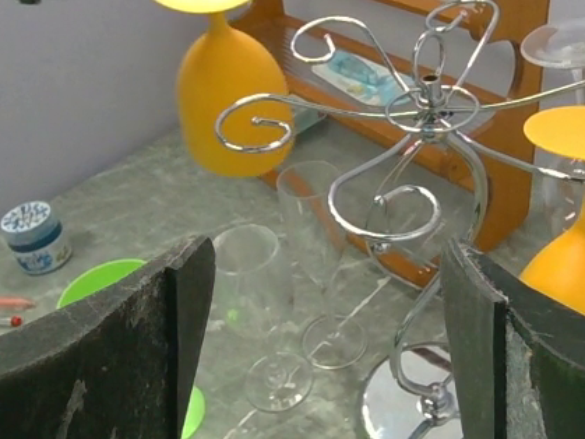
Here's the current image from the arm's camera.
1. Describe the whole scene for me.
A shiny metal stand with curled arms holds upside-down glasses, some of them yellow, above a grey surface. Clear stemmed glasses, a small jar and a bright green item sit nearby, with a wooden shelf behind. Two dark gripper fingers reach in from the bottom of the view.
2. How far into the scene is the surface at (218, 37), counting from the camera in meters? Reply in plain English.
The picture puts the surface at (218, 37) at a depth of 0.372 metres.
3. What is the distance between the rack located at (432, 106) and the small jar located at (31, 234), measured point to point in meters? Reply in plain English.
The small jar located at (31, 234) lies at a distance from the rack located at (432, 106) of about 0.578 metres.
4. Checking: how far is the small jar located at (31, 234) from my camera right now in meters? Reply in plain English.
The depth of the small jar located at (31, 234) is 0.762 metres.
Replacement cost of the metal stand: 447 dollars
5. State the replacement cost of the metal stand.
The replacement cost of the metal stand is 447 dollars.
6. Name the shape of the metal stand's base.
Round and flat, like a disc
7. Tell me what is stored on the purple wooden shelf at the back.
The wooden shelf is orange-brown rather than purple, and a clear and light blue item is lying on it.
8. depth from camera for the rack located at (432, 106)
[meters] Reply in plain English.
The depth of the rack located at (432, 106) is 0.347 metres.
